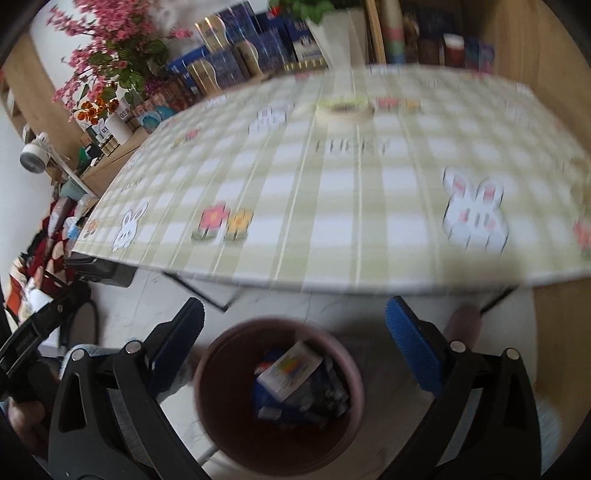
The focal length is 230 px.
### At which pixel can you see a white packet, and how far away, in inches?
(288, 369), 14.7 inches

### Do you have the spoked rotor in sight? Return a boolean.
False

